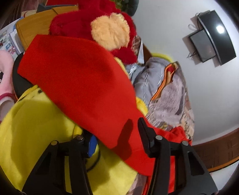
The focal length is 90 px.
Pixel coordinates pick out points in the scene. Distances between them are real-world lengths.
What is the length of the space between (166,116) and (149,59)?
1.125 ft

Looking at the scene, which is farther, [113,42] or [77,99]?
[113,42]

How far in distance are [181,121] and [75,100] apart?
61.7 centimetres

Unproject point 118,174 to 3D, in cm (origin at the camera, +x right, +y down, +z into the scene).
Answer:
(-0.1, 10.9, 9.6)

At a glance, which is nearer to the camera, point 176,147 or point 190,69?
point 176,147

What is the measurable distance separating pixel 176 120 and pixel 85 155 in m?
0.533

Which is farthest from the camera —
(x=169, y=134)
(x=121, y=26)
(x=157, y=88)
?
(x=157, y=88)

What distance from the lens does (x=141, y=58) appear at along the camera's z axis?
655mm

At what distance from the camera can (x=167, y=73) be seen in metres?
0.384

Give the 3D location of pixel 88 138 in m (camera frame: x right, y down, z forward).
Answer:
(-0.029, 0.039, 0.076)

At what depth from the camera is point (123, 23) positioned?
19.9cm

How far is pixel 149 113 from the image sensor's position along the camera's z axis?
32.8 cm

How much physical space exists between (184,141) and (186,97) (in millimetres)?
660

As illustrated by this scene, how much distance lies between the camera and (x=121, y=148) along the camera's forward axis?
4.21 inches

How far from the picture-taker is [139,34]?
1.088 m

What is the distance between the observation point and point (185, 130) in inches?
18.18

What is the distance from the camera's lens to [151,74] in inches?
13.27
